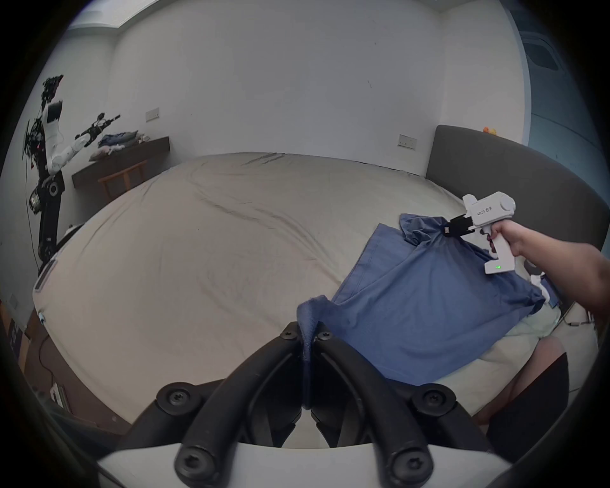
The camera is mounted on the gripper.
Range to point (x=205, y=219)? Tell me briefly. Somewhere near 16.6 in.
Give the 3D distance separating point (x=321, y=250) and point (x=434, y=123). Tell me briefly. Approximately 63.6 in.
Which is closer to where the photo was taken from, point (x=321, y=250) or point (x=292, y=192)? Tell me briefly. Should be point (x=321, y=250).
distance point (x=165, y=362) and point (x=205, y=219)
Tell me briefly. About 14.1 in apart.
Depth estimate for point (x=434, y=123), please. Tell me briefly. 40.6 in.
